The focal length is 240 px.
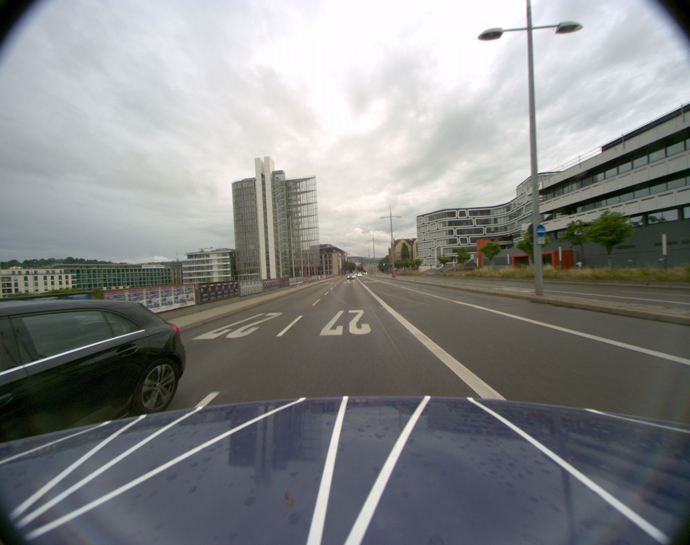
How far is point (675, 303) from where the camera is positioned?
11.1 meters

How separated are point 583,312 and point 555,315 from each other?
74cm

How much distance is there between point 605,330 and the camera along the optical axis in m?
6.66

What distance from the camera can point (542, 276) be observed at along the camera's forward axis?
2558cm

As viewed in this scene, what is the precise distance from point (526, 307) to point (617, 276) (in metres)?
14.7

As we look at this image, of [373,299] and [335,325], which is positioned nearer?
[335,325]

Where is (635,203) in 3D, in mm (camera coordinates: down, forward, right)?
(-9794, 33171, 39631)

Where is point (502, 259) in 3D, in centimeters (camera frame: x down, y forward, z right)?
(-433, 6551, 4227)

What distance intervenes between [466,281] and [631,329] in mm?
31702

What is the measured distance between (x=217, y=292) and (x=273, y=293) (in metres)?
8.66

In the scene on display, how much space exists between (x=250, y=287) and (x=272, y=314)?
6.33 m

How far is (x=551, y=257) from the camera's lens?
4955 centimetres

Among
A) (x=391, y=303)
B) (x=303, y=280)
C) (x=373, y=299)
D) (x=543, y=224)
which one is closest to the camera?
(x=391, y=303)

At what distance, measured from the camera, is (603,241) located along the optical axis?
2042 centimetres

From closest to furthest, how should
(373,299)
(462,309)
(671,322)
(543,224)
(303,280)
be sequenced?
(671,322)
(462,309)
(373,299)
(303,280)
(543,224)

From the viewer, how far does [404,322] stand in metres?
8.82

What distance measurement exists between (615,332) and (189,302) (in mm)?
13944

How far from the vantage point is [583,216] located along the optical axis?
4058 cm

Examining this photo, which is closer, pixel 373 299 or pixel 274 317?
pixel 274 317

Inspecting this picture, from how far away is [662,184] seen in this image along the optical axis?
33.3 metres

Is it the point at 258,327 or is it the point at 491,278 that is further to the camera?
the point at 491,278

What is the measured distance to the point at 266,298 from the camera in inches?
647

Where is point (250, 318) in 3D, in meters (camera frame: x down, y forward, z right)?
(1.78, 9.85, -3.91)
